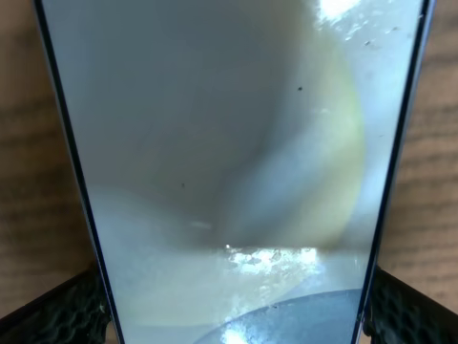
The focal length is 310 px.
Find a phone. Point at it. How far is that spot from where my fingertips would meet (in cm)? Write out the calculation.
Where the fingertips would meet: at (236, 282), depth ≈ 9.5 cm
Phone: at (235, 100), depth ≈ 6.5 cm
Ahead = object depth − fingertip depth = 6.5 − 9.5 = -3.0 cm
Right of the fingertips ≈ 0.0 cm
Down from the fingertips ≈ -4.9 cm
Distance = √(ahead² + right² + down²) = √((-3.0)² + 0.0² + (-4.9)²) = 5.7 cm
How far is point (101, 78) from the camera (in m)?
0.063
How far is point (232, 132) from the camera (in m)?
0.068
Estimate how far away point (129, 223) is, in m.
0.077
